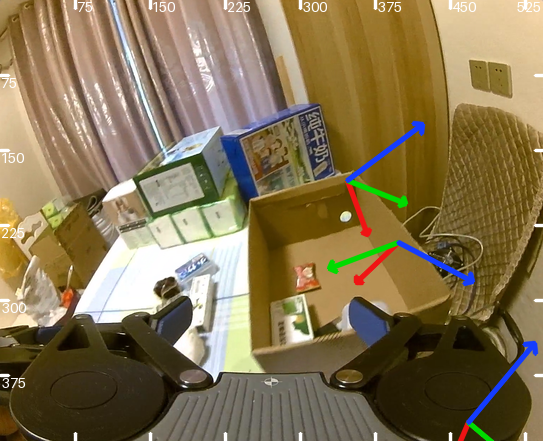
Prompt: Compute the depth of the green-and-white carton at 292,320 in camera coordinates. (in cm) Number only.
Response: 36.5

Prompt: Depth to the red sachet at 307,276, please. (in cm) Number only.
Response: 46.9

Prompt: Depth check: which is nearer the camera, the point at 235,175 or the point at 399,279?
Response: point at 399,279

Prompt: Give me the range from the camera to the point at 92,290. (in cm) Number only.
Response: 63.4

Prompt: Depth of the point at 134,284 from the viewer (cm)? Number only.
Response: 61.2

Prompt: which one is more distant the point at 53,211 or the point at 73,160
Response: point at 73,160

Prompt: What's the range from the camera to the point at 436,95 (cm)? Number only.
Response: 71.8

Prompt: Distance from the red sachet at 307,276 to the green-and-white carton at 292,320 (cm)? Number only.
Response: 11.9

